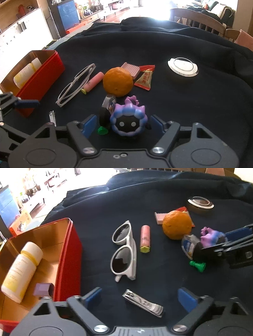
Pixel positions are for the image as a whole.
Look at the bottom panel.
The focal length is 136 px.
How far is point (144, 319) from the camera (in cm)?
15.5
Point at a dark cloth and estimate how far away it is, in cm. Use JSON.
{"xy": [160, 191], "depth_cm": 32.0}
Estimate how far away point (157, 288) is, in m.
0.18
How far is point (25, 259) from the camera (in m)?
0.16
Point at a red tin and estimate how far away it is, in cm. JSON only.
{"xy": [67, 252], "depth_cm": 16.2}
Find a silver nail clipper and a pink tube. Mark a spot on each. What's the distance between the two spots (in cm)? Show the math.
Silver nail clipper: pixel (143, 303), depth ≈ 16.2 cm
Pink tube: pixel (145, 238), depth ≈ 23.1 cm
Gap in the image plane ≈ 9.0 cm
Depth gap = 23.1 - 16.2 = 6.9 cm
Total distance = √(gap in the image plane² + depth gap²) = √(9.0² + 6.9²) = 11.3 cm
